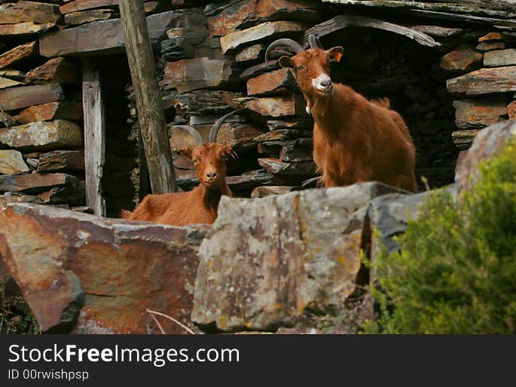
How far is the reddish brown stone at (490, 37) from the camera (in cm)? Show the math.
Opposite edges: (478, 39), (503, 38)
Real size ≈ 34.5 cm
Size in the image = √((503 − 478)² + (39 − 38)²) = 25 px
Focal length ≈ 870 px
Distance = focal length × real size / size in the image = 870 × 34.5 / 25 = 1200.6 cm
